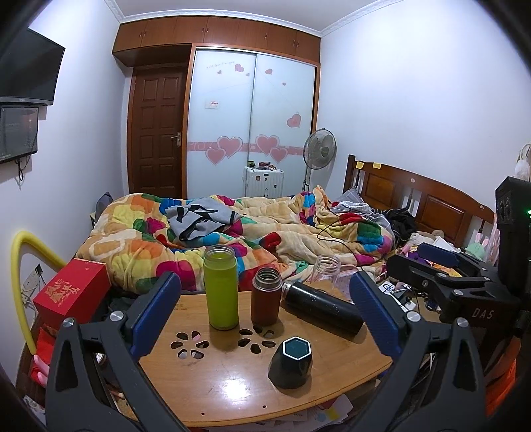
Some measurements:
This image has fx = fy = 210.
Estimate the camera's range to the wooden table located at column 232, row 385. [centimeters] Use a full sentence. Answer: From where the picture was taken, the wooden table located at column 232, row 385 is about 24.7 centimeters away.
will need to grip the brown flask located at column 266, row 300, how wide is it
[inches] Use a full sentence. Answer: Width-wise, the brown flask located at column 266, row 300 comes in at 2.2 inches.
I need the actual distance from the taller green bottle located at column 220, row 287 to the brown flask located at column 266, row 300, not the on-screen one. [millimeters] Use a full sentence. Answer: Measured point to point, the taller green bottle located at column 220, row 287 and the brown flask located at column 266, row 300 are 93 millimeters apart.
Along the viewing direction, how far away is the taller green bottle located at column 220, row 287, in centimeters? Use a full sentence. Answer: The taller green bottle located at column 220, row 287 is at a depth of 33.0 centimeters.
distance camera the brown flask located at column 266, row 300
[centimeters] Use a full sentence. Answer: The range from the camera to the brown flask located at column 266, row 300 is 36.3 centimeters.
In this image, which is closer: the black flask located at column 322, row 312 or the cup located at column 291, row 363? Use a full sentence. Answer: Looking at the black flask located at column 322, row 312 and the cup located at column 291, row 363, the camera sits closer to the cup.
